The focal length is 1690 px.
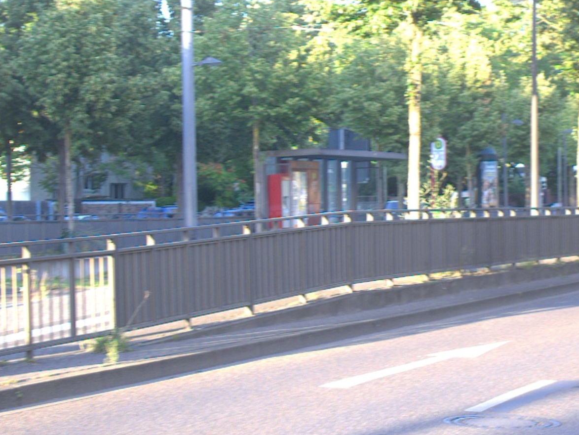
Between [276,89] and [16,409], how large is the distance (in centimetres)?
3531

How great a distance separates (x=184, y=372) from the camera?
46.5 ft

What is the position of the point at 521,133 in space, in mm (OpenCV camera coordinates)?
(8928, -3208, 65225)

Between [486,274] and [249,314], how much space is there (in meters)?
8.64

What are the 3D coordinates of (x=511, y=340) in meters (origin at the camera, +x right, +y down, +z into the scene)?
(2.42, 1.33, 18.53)

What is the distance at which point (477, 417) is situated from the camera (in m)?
12.0

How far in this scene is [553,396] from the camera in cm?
1330

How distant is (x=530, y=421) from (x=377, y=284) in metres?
8.60

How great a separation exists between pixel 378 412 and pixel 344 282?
739cm

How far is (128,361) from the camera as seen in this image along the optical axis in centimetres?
1374

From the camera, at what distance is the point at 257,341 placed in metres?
16.2

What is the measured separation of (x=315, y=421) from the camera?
11.8 meters

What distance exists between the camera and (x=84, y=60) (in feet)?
120

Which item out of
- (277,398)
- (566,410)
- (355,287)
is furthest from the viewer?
(355,287)

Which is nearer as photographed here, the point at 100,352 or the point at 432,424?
the point at 432,424

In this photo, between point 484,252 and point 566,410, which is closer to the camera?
point 566,410

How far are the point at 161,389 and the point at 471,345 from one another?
5272 mm

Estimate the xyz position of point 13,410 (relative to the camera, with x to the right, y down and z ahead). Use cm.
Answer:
(-194, 134, 1183)

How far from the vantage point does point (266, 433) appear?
36.3ft

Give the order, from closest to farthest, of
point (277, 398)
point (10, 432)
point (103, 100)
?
point (10, 432) < point (277, 398) < point (103, 100)

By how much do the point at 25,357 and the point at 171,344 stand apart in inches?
92.0

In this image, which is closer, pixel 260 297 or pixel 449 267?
pixel 260 297

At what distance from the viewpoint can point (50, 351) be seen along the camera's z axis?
13591mm
